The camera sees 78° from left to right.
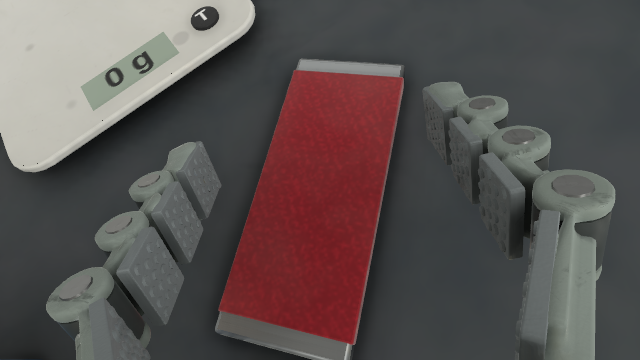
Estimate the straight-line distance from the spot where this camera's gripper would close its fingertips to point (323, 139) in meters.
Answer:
0.05

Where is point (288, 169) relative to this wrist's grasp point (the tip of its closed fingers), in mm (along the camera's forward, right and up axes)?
(45, -14, -5)

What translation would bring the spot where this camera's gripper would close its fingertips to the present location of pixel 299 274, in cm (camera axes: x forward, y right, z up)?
(2.3, -0.7, -5.2)

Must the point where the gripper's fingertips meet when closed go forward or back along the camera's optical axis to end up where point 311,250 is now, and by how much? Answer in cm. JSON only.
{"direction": "forward", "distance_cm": 2.6}

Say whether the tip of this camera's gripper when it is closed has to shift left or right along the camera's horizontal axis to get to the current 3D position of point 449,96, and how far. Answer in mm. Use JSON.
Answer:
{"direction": "right", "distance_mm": 46}

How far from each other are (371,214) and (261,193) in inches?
2.15

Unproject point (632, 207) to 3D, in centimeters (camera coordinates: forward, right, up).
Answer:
(17.0, 13.4, -1.2)

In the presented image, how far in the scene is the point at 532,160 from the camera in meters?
0.10

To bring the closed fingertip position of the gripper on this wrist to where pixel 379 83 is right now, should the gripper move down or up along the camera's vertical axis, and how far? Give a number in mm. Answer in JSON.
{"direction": "up", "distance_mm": 40}

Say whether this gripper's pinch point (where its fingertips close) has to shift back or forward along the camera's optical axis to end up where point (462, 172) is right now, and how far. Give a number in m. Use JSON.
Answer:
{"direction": "back", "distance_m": 0.029}

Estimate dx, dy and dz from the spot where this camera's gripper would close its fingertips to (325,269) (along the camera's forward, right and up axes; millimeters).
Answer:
(22, 4, -49)

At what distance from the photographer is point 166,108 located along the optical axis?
0.24 m

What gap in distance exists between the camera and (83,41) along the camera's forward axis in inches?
10.07

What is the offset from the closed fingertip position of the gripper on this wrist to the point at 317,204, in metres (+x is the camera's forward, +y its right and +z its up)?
(0.035, 0.000, -0.022)

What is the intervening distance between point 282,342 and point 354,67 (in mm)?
142

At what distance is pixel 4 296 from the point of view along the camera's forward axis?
21.0 centimetres

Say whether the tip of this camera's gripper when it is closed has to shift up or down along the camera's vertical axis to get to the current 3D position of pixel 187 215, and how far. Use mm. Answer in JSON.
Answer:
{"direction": "down", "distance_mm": 22}

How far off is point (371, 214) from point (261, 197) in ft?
0.18

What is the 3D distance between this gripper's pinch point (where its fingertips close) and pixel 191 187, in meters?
0.05

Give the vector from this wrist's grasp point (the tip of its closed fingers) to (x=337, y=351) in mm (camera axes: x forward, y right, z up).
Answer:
(8, 9, -79)
